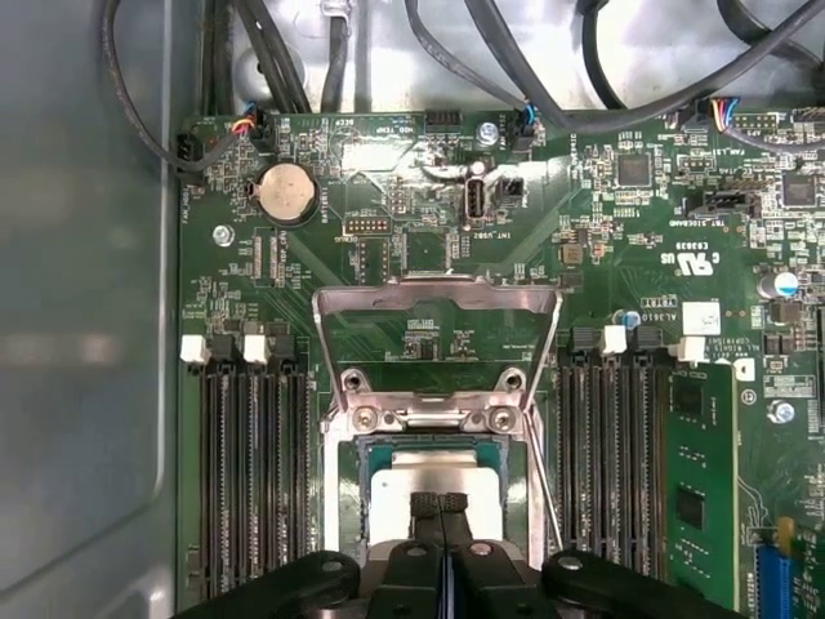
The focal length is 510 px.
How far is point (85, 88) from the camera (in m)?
0.135
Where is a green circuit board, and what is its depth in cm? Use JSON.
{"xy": [660, 225], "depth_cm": 17.9}
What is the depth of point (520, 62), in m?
0.141
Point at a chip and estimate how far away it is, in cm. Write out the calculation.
Location: (634, 167)
Edge pixels: (618, 170), (650, 170)
Apparent span = 650 - 618 = 32 px
Actual span ≈ 1.1 cm
Distance = focal length * actual span / apparent span = 510 * 1.1 / 32 = 17.5 cm
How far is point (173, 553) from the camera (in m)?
0.179
